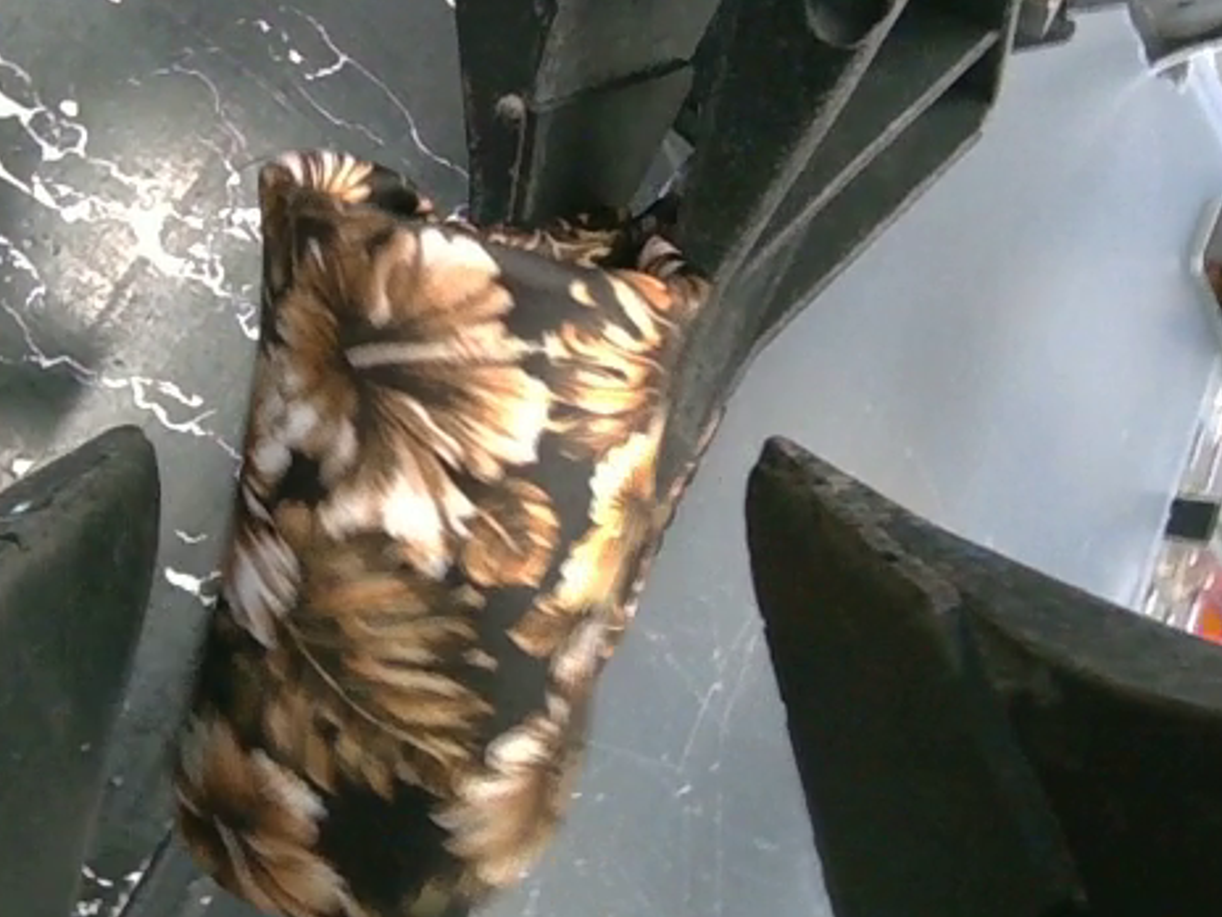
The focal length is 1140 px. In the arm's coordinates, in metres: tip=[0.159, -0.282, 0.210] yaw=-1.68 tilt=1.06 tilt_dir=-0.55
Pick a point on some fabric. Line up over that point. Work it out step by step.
Fabric: pixel (451, 507)
Spot straight below the gripper: (18, 405)
Offset right in the picture ≈ -0.030 m (measured in the arm's xy plane; from this camera angle, the point appears right of the landing spot)
Offset up in the picture ≈ 0.000 m
Picture right, in the arm's axes = (cos(yaw), sin(yaw)) = (cos(-1.68), sin(-1.68)) = (-0.109, -0.994)
Picture up, in the arm's axes = (-sin(yaw), cos(yaw)) = (0.994, -0.109)
Move = offset right * picture right + offset up * picture up = -0.030 * (-0.109, -0.994) + 0.000 * (0.994, -0.109) = (0.003, 0.030) m
New position = tip + move = (0.159, -0.282) + (0.003, 0.030) = (0.162, -0.252) m
Length of the move = sqrt(0.003^2 + 0.030^2) = 0.030 m
Already lined up (within 0.02 m)? 0.030 >= 0.02, so no
